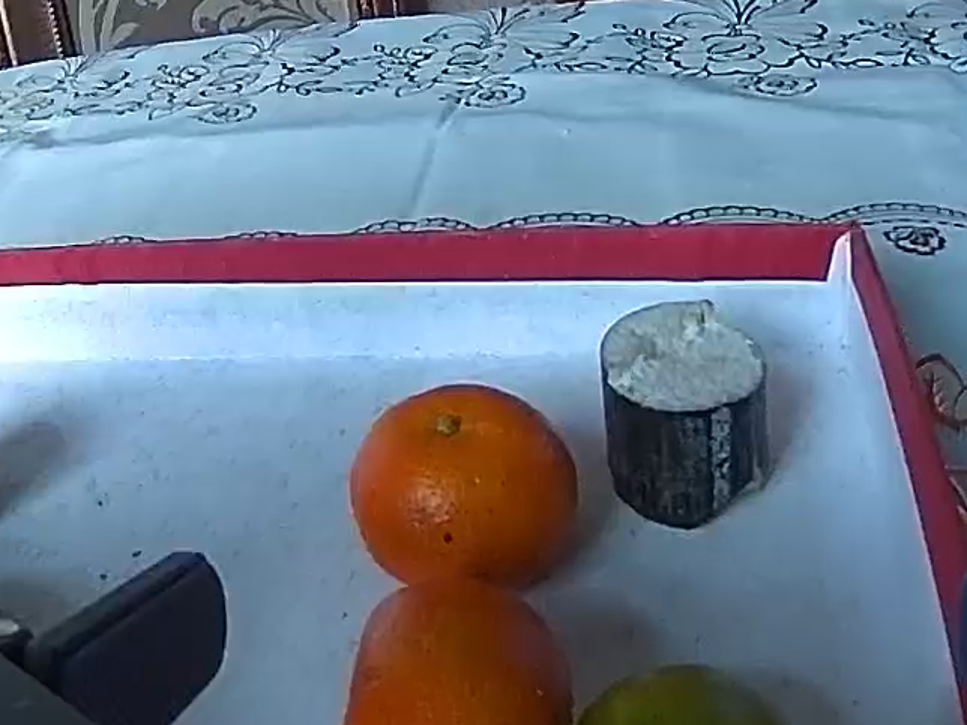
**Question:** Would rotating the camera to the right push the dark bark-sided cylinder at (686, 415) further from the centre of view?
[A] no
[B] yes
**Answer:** A

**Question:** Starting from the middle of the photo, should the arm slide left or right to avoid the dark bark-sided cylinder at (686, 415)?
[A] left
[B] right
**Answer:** A

